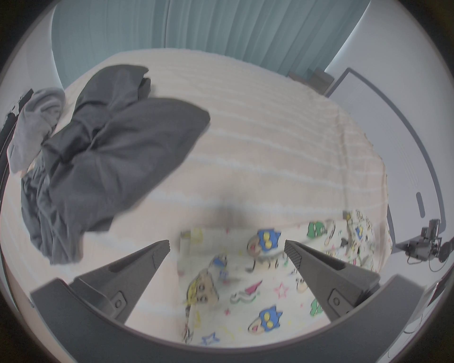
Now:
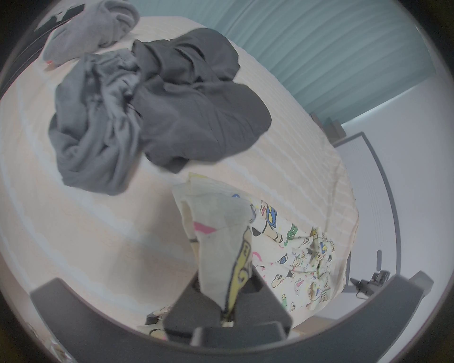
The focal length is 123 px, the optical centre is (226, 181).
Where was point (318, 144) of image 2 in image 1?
[306, 101]
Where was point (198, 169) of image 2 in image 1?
[123, 219]
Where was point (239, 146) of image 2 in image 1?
[148, 176]
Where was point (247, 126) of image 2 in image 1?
[164, 141]
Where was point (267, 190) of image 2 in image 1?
[220, 203]
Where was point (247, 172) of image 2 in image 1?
[182, 195]
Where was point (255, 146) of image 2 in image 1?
[191, 155]
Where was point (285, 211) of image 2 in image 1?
[258, 219]
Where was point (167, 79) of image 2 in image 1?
[69, 156]
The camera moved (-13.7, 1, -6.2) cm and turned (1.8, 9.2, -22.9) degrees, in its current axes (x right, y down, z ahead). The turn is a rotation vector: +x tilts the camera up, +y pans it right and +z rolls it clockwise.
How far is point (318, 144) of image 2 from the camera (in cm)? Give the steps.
Same point in image 1: (306, 101)
Lens distortion: too large to triangulate
Depth ≈ 73.6 cm
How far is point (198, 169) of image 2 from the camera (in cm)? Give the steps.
Same point in image 1: (123, 219)
Lens distortion: too large to triangulate
Depth ≈ 17.4 cm
